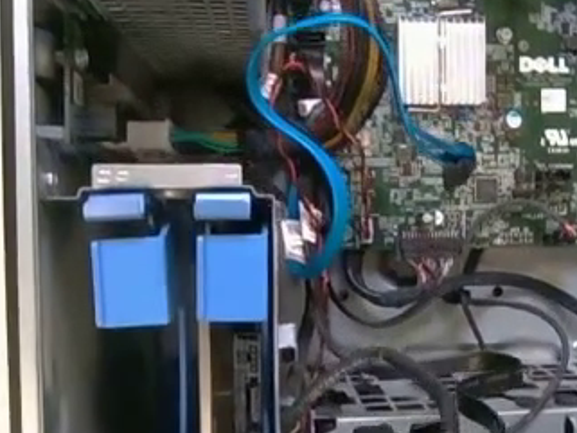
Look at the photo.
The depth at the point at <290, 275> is 291 mm.
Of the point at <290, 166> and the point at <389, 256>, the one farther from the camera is the point at <389, 256>.
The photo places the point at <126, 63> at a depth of 268 mm.
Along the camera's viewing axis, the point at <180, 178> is 215 mm out.
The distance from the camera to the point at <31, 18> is 205 mm.
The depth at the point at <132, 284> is 215 mm.
